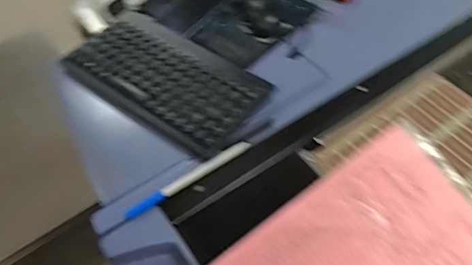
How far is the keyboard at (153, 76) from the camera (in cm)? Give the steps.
Opposite edges: (93, 36), (240, 126)
Real size across the line of sight ≈ 24.8 cm
Size in the image = √((240 - 93)² + (126 - 36)²) = 172 px
Focal length ≈ 430 px
Depth = focal length · real size / size in the image = 430 · 24.8 / 172 = 62.0 cm
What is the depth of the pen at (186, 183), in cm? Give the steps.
Opposite edges: (124, 217), (249, 142)
Real size across the line of sight ≈ 17.8 cm
Size in the image = √((249 - 124)² + (217 - 142)²) = 146 px
Depth = focal length · real size / size in the image = 430 · 17.8 / 146 = 52.4 cm
